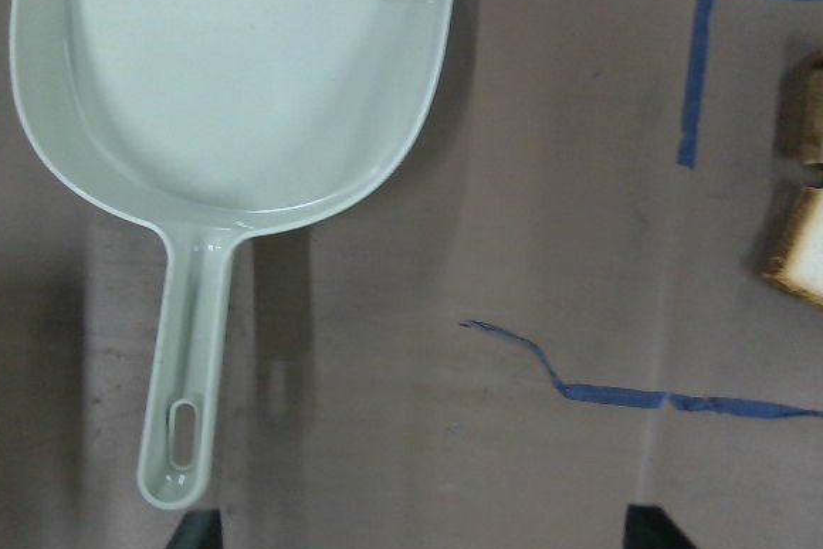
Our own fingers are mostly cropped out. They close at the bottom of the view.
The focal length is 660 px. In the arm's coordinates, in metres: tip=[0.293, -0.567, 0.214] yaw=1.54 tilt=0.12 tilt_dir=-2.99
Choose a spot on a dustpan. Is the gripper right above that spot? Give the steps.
Dustpan: pixel (222, 94)
Going straight down, the gripper lands at: (402, 385)
Offset right in the picture ≈ -0.100 m
Offset up in the picture ≈ 0.170 m
Picture right, in the arm's axes = (cos(yaw), sin(yaw)) = (cos(1.54), sin(1.54)) = (0.031, 1.000)
Picture up, in the arm's axes = (-sin(yaw), cos(yaw)) = (-1.000, 0.031)
Move = offset right × picture right + offset up × picture up = -0.100 × (0.031, 1.000) + 0.170 × (-1.000, 0.031) = (-0.173, -0.095) m
Target = tip + move = (0.293, -0.567) + (-0.173, -0.095) = (0.120, -0.662) m
Length of the move = √((-0.173)² + (-0.095)²) = 0.197 m
Lined up (within 0.02 m)? 0.197 ≥ 0.02, so no
